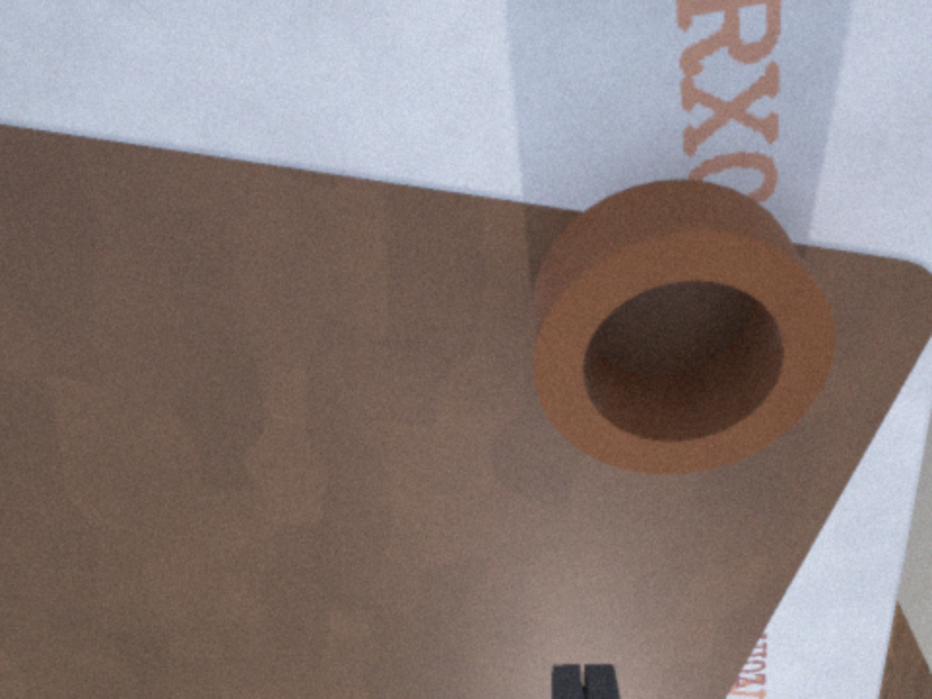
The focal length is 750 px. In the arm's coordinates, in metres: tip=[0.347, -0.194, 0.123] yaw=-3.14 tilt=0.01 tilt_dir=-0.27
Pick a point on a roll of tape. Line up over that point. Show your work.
Roll of tape: pixel (705, 395)
Where the gripper would land: (565, 435)
Error right in the image ≈ 0.025 m
Error up in the image ≈ 0.017 m
Image right, in the arm's axes = (cos(yaw), sin(yaw)) = (cos(-3.14), sin(-3.14)) = (-1.000, -0.002)
Image up, in the arm's axes = (-sin(yaw), cos(yaw)) = (0.002, -1.000)
Move = error right · image right + error up · image up = 0.025 · (-1.000, -0.002) + 0.017 · (0.002, -1.000) = (-0.025, -0.017) m
Goal = tip + move = (0.347, -0.194) + (-0.025, -0.017) = (0.322, -0.211) m
Distance to move = √((-0.025)² + (-0.017)²) = 0.030 m
Already lined up (within 0.02 m)? 0.030 ≥ 0.02, so no
